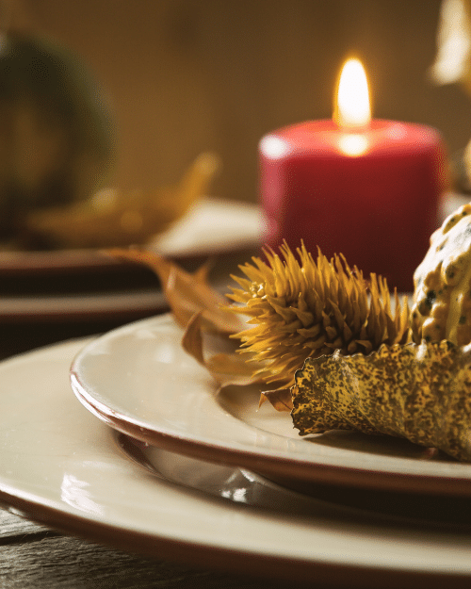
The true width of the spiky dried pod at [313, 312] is 38mm.
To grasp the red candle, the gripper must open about 75mm.
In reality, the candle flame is 13mm wide.
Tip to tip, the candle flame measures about 29mm.
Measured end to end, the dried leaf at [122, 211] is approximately 85mm.
